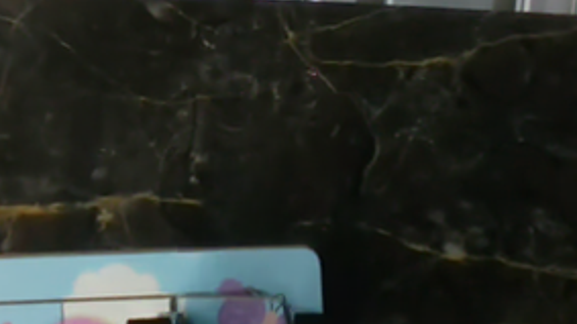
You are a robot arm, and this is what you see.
Estimate the true distance between the spot at pixel (x=561, y=318) and the spot at pixel (x=535, y=139). In metres, please. A rough figure will do. Format: JSON
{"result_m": 0.05}
Please tell me the depth of the spot at pixel (x=357, y=322) as seen from the camera. In metres, please. A rough figure will do. Format: JSON
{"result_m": 0.27}
what depth is the spot at pixel (x=474, y=221) at
In metres, please. A rough figure will do. Format: JSON
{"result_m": 0.27}
How far does the spot at pixel (x=561, y=318) lie from the point of view of this shot, in metres? A rough figure will do. Format: JSON
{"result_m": 0.27}
